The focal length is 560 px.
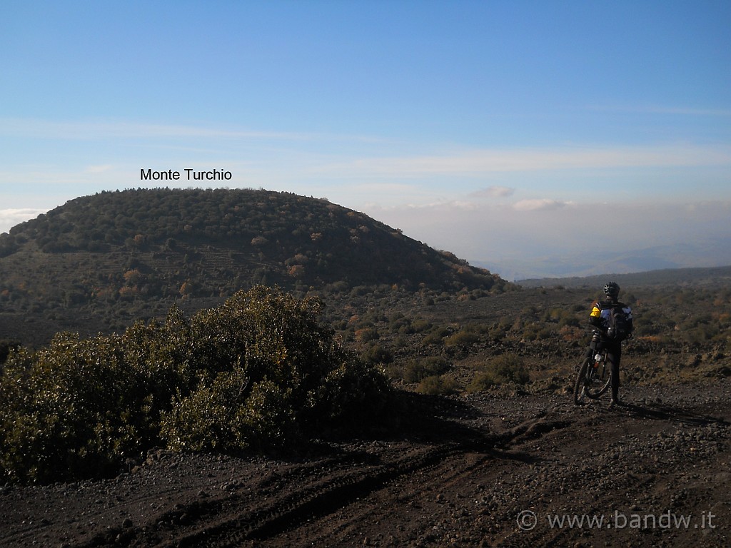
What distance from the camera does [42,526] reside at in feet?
16.4

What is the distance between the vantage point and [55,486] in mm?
6188

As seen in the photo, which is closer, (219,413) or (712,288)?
(219,413)

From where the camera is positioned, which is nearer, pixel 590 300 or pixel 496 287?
pixel 590 300

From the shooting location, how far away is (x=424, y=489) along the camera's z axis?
18.0 ft

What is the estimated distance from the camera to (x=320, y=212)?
57562mm

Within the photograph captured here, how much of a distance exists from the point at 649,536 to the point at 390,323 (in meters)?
23.8

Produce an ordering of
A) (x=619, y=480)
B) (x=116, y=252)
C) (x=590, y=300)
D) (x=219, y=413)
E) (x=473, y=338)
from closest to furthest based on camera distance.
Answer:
1. (x=619, y=480)
2. (x=219, y=413)
3. (x=473, y=338)
4. (x=590, y=300)
5. (x=116, y=252)

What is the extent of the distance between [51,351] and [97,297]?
31977mm

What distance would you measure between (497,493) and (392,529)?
3.94ft

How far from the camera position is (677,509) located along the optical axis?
494 centimetres

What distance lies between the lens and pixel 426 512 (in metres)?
4.98

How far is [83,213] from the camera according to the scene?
170ft

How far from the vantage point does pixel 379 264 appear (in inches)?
1919

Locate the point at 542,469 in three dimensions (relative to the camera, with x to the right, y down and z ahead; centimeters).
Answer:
(185, 206, 586)

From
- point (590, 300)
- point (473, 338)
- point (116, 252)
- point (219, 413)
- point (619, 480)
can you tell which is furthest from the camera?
point (116, 252)

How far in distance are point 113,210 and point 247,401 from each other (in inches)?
2008

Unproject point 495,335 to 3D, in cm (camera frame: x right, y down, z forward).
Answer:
(529, 249, 2281)

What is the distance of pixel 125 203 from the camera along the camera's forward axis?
54500 millimetres

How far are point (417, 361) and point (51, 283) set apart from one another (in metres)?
31.9

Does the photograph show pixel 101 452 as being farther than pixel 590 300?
No

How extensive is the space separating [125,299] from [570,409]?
35.3m

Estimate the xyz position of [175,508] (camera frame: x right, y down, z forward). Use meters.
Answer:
(-1.72, 2.13, 5.06)
